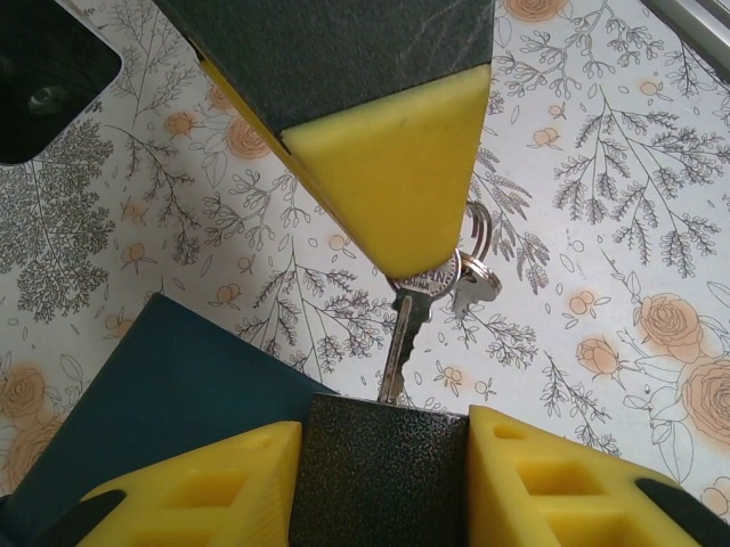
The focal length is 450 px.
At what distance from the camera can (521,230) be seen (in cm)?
23.8

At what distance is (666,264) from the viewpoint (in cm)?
22.2

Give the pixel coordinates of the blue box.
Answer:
[172, 389]

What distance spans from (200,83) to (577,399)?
0.995 feet

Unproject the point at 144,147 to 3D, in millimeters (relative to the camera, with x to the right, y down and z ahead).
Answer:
(-149, -84, 293)

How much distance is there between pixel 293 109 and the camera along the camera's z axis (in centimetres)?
6.5

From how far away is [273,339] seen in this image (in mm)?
238

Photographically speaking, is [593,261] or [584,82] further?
[584,82]

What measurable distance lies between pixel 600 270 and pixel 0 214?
371 mm

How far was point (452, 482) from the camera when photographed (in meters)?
0.08

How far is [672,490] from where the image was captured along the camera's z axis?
0.201ft

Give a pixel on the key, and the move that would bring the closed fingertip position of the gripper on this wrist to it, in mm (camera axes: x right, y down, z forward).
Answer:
(398, 335), offset (5, -20, 9)

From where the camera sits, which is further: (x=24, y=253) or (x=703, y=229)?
(x=24, y=253)

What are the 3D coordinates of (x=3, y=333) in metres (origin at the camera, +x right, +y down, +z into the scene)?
(-0.218, 0.035, 0.262)

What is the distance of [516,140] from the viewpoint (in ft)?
0.84

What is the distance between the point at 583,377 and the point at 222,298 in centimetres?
19.2

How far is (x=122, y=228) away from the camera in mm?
275

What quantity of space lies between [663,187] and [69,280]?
345 mm

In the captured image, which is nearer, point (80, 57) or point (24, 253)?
point (80, 57)
